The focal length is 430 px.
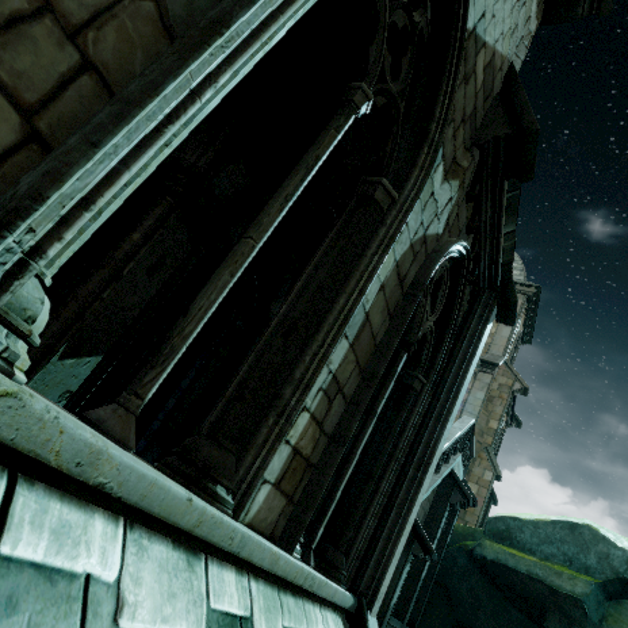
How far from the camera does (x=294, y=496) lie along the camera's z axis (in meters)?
3.59

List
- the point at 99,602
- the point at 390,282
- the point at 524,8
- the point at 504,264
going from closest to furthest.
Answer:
the point at 99,602, the point at 390,282, the point at 524,8, the point at 504,264

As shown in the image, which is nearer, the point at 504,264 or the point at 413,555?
the point at 504,264

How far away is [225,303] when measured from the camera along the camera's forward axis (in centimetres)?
1105

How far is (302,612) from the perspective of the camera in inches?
146

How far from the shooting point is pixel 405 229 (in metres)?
4.25

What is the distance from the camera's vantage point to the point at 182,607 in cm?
200

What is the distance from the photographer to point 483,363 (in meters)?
23.0

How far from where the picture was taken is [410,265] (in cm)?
465

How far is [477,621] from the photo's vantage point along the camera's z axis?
1432 centimetres

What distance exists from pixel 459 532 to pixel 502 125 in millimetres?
16300

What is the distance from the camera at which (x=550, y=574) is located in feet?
41.9

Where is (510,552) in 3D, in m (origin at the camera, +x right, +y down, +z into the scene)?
(5.89, 7.27, 13.93)

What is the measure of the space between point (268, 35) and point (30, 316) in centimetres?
159

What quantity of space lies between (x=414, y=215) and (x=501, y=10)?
277cm

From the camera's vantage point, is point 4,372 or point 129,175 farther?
point 129,175

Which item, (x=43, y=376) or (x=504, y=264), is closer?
(x=43, y=376)

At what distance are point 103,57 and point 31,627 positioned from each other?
1847 mm

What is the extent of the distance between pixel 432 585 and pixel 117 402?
16.9m

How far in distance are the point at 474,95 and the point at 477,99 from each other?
0.37ft

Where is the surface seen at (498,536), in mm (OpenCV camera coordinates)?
(5866, 7204, 14758)

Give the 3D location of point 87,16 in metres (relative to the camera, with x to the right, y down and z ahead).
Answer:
(-0.75, -0.97, 1.35)

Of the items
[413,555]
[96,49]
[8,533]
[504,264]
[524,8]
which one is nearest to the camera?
[8,533]
